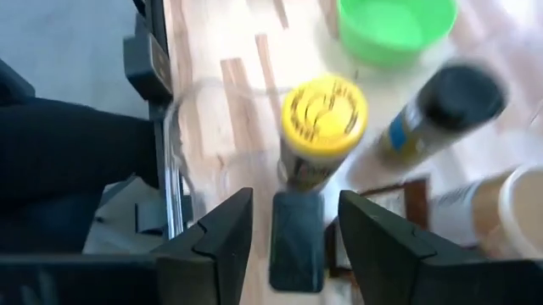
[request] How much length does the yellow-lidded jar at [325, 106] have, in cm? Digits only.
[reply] 7.2
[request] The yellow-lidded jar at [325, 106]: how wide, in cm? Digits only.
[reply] 4.4
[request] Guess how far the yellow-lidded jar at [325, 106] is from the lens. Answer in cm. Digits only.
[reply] 15.4
